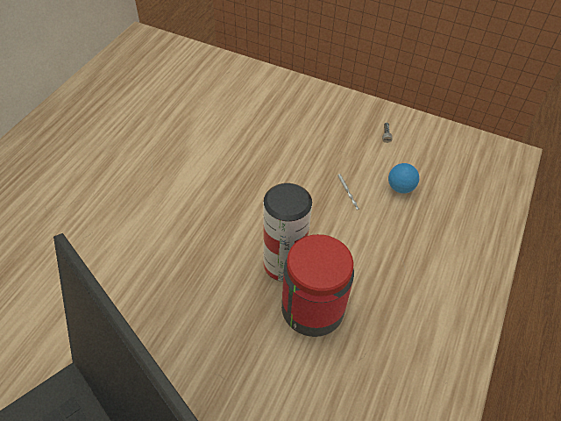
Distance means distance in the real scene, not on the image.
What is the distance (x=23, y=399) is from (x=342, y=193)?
466mm

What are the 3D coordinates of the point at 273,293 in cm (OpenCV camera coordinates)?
(-0.9, 10.2, 65.1)

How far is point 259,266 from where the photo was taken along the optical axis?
26.54 inches

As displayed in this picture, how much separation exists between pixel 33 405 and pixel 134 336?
24.5 centimetres

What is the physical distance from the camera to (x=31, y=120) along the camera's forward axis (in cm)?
82.8

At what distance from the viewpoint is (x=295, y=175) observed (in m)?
0.771

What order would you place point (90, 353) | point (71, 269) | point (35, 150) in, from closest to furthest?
point (71, 269), point (90, 353), point (35, 150)

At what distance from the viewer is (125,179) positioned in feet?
2.488

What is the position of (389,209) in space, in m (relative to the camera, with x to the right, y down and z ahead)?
(0.152, -0.002, 0.737)

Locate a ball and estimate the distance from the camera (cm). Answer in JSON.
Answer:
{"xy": [403, 178], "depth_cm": 72.4}

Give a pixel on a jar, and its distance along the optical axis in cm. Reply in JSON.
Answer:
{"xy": [316, 284], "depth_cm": 53.4}

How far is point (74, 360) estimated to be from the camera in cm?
56.8

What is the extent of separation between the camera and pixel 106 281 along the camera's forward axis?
0.654 meters

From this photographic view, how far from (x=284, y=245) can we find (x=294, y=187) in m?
0.067

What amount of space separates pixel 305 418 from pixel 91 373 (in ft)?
0.737

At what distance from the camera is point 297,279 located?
538mm

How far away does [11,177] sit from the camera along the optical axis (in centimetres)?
75.5

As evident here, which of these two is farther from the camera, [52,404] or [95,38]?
[95,38]

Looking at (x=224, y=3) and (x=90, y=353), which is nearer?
(x=90, y=353)
